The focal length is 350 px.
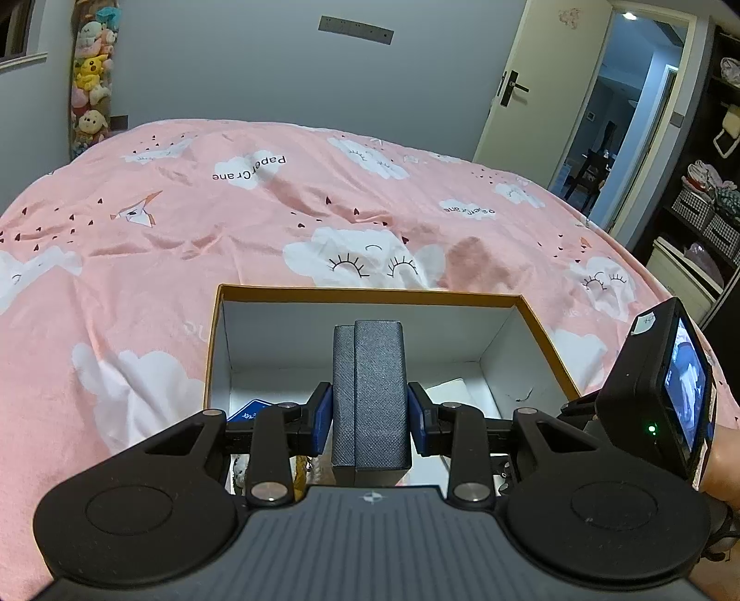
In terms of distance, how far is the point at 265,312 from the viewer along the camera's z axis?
0.933 ft

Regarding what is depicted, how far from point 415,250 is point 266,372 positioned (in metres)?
0.31

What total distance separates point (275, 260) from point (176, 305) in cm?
15.7

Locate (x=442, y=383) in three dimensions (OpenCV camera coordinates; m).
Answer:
(0.080, 0.084, 0.382)

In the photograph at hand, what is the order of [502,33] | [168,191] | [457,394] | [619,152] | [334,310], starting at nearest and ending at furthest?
[334,310] < [457,394] < [168,191] < [502,33] < [619,152]

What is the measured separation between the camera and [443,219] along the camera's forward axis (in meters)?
0.54

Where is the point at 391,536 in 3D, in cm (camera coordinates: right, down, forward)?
(0.3, 3.9, 5.0)

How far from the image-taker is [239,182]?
2.180ft

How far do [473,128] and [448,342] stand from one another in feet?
6.94

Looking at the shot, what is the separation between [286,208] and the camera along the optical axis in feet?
2.03

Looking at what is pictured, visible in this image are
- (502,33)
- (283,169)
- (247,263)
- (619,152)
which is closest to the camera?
(247,263)

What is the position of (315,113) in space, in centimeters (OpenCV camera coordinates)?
(-32.6, -113.0, 174.9)

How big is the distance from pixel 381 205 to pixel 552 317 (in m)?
0.40

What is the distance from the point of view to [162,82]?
1351mm

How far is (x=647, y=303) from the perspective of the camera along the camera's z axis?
0.58m

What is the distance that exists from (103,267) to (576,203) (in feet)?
15.59

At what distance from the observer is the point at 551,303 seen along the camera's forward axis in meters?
0.42

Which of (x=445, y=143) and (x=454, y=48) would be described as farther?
(x=445, y=143)

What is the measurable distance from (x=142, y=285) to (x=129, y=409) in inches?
6.14

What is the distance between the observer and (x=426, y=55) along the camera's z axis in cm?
163.3

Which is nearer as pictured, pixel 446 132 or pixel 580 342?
pixel 580 342

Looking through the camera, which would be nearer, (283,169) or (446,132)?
(283,169)

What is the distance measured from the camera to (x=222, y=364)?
26.1 cm
